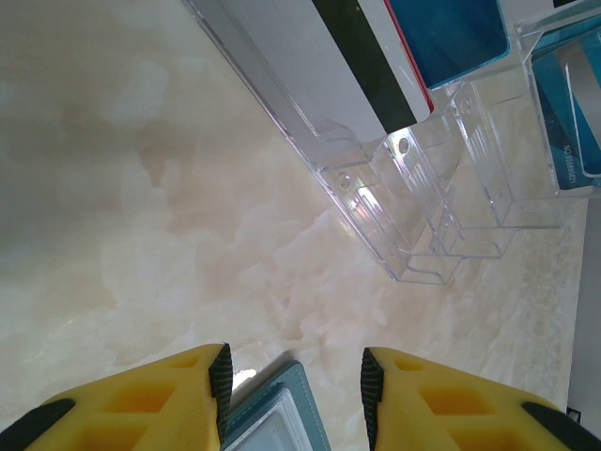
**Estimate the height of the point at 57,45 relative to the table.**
0.0 in

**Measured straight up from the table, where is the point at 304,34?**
1.0 in

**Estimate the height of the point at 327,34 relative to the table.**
1.3 in

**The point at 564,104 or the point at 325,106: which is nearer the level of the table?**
the point at 325,106

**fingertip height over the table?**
2.5 in

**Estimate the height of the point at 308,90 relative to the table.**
0.7 in

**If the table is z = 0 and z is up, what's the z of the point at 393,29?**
2.0 in

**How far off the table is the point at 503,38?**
2.9 in

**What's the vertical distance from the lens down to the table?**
5.2 in

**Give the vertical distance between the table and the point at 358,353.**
0.0 in

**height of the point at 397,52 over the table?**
2.0 in

